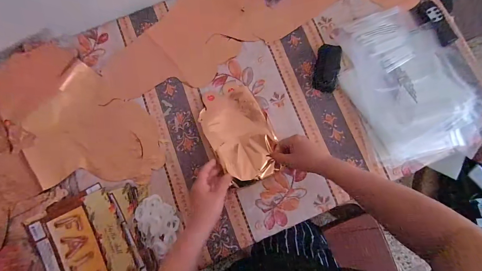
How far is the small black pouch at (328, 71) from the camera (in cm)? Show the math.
Edges: (332, 44), (322, 92)
Physical size ≈ 11.0 cm
Size in the image = √((332 − 322)² + (92 − 44)²) = 49 px
Focal length ≈ 240 px
Distance = focal length × physical size ÷ size in the image = 240 × 11.0 ÷ 49 = 53.9 cm
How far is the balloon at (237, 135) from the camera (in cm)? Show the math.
Edges: (225, 85), (266, 177)
Physical size ≈ 21.4 cm
Size in the image = √((266 − 225)² + (177 − 85)²) = 101 px
Distance = focal length × physical size ÷ size in the image = 240 × 21.4 ÷ 101 = 50.9 cm
